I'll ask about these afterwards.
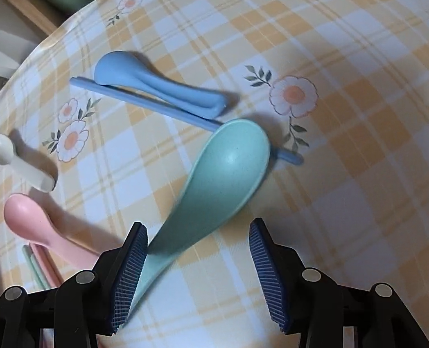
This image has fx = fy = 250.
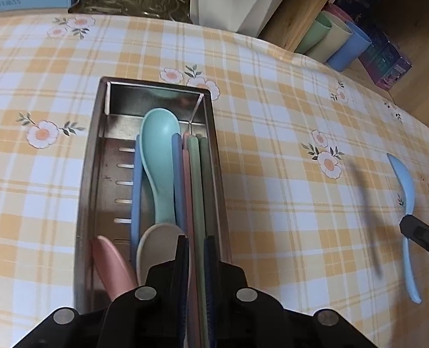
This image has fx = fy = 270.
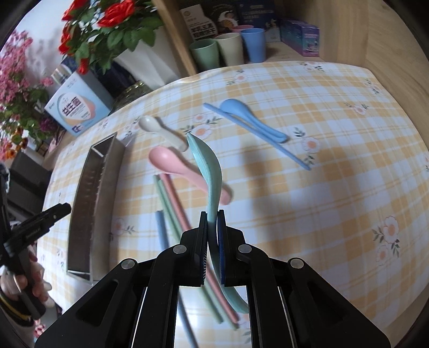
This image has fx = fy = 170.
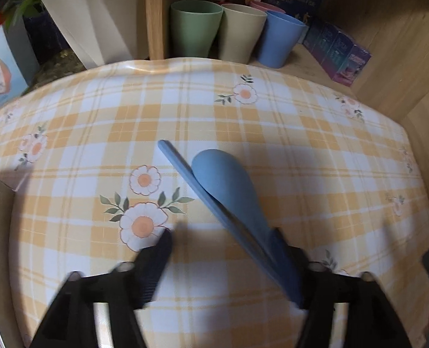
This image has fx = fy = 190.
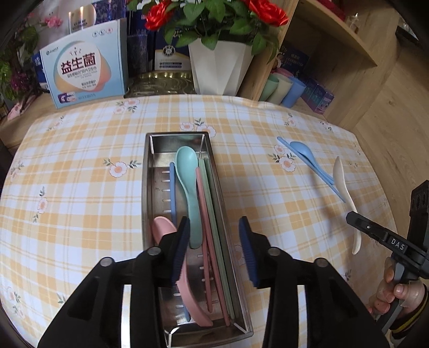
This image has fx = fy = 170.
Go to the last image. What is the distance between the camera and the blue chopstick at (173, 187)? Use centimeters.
~22.9 centimetres

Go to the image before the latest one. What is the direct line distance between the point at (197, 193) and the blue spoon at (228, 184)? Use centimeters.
~2.6 centimetres

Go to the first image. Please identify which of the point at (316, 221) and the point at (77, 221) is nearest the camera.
the point at (316, 221)

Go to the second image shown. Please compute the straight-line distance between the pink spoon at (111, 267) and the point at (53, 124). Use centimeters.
~14.3 centimetres

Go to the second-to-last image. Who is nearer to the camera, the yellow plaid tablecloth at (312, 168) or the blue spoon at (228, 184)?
the blue spoon

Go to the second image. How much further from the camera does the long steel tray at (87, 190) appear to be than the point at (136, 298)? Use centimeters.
~8.0 centimetres

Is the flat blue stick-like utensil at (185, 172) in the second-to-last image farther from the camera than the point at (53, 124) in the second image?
no

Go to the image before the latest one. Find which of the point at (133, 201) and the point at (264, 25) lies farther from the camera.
the point at (264, 25)

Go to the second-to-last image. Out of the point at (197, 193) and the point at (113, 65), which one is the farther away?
the point at (113, 65)

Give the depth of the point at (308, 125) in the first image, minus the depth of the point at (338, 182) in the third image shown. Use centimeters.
-3.2 centimetres

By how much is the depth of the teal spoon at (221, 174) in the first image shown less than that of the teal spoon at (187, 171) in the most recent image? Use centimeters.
10.3 centimetres

